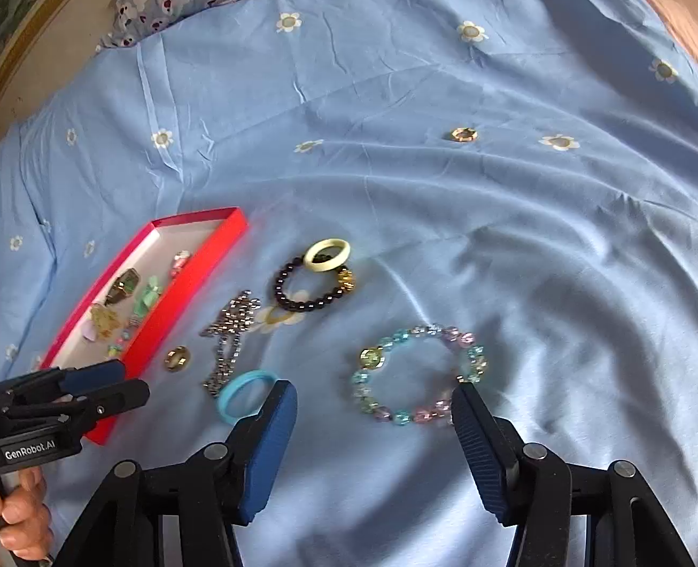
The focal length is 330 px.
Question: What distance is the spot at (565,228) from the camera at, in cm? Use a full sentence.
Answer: Measured from the camera, the spot at (565,228) is 18.7 centimeters away.

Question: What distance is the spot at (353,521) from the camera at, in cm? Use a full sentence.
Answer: Measured from the camera, the spot at (353,521) is 11.1 centimeters away.

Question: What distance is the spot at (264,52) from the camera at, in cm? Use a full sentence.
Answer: Measured from the camera, the spot at (264,52) is 48.3 centimeters away.

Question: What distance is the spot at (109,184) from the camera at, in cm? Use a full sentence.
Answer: Measured from the camera, the spot at (109,184) is 56.9 centimeters away.

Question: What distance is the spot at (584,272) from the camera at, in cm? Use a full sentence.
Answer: Measured from the camera, the spot at (584,272) is 15.3 centimeters away.

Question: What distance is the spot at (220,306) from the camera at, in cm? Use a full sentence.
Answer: Measured from the camera, the spot at (220,306) is 26.9 centimeters away.

